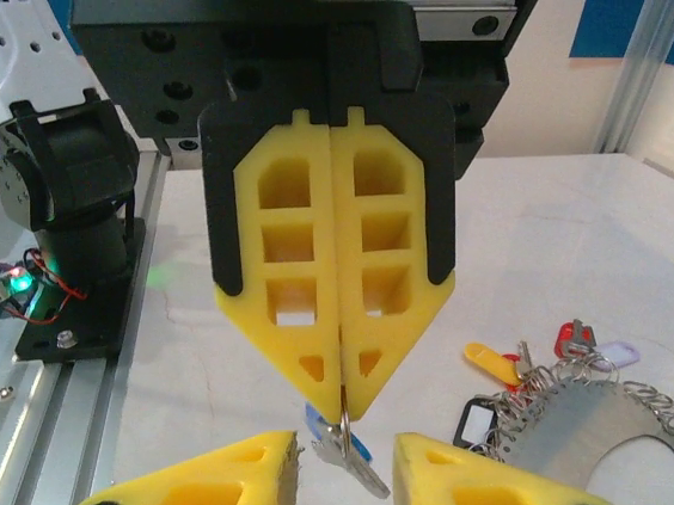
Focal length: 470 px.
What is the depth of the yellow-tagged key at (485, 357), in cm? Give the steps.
Actual size ~ 4.5 cm
Opposite edges: (466, 345), (520, 380)
Size in the image = sqrt((520 - 466)**2 + (380 - 345)**2) = 64 px
Distance = focal length * actual size / size in the image = 470 * 4.5 / 64 = 33.0 cm
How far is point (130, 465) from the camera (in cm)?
27.0
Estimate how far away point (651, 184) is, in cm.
65.0
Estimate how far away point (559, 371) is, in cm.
34.2
